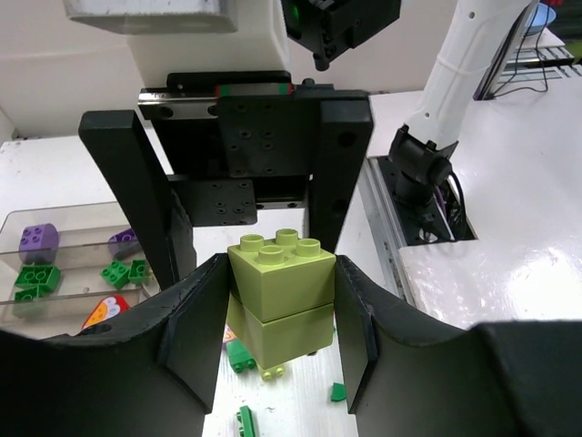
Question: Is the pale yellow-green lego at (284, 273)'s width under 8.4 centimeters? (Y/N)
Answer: Y.

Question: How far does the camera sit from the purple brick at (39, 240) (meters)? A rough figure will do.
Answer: About 0.53 meters.

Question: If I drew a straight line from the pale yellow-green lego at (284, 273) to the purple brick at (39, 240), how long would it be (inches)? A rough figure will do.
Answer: About 22 inches.

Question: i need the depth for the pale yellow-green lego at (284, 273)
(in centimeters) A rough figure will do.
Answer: About 12 centimeters.

